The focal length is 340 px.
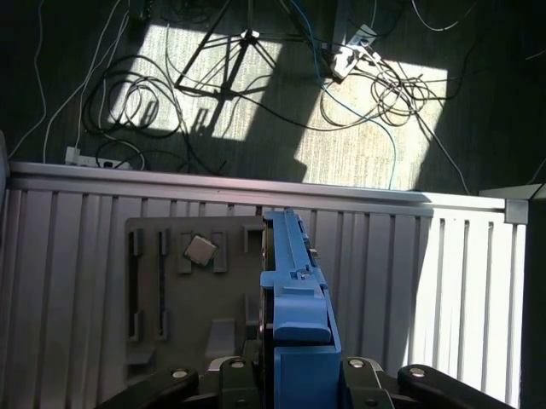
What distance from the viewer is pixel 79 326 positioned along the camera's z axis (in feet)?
1.49

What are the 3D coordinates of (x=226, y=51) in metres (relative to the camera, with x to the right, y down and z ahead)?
(-0.182, -0.617, 1.314)

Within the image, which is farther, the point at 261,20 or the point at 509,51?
the point at 509,51

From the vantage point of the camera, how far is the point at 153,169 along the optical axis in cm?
128.2

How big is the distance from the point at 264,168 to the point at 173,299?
916 millimetres

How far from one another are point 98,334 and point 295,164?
99.9cm

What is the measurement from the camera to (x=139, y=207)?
1.528 ft

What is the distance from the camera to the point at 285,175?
52.32 inches

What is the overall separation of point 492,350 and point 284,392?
0.55m

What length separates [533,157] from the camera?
142.3 centimetres

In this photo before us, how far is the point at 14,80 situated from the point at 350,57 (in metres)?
1.28

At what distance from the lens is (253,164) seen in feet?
4.32

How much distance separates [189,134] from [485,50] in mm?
1279

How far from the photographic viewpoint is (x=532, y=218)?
518 millimetres

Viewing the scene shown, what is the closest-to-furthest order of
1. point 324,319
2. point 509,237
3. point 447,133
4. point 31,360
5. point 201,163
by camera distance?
point 324,319
point 31,360
point 509,237
point 201,163
point 447,133

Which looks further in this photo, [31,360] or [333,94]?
[333,94]

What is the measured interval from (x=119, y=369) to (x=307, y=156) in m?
1.04

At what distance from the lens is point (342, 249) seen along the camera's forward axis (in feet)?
1.61

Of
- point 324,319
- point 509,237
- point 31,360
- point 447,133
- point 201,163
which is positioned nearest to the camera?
point 324,319

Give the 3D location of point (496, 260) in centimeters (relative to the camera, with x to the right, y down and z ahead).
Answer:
(34.5, 7.9, 51.5)

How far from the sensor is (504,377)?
1.682 ft

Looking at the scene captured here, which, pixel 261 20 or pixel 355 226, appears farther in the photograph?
pixel 261 20

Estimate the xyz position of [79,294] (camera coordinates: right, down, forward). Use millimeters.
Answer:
(-263, 116, 455)
